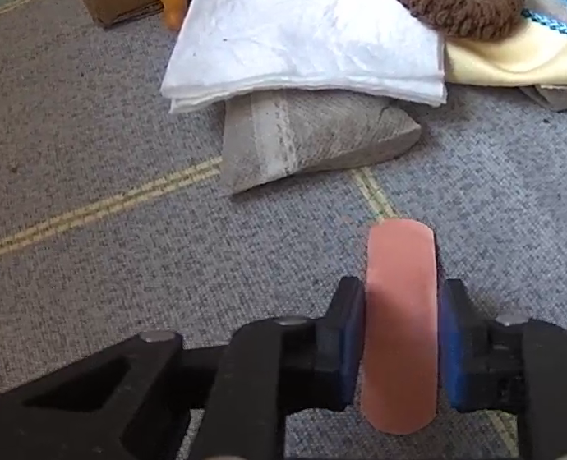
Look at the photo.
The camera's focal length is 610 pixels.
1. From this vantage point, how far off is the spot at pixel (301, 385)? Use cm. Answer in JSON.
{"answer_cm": 10.1}
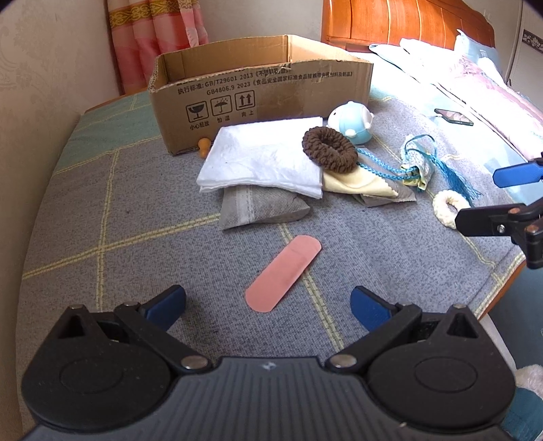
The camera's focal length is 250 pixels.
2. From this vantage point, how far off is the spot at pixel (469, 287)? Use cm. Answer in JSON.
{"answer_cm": 14.3}
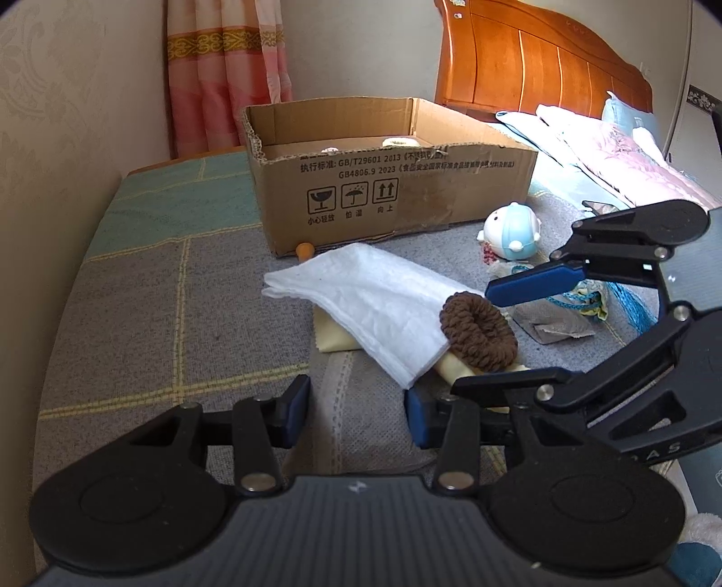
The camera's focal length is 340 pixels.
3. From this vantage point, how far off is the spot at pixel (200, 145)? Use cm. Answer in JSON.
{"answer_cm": 69.5}
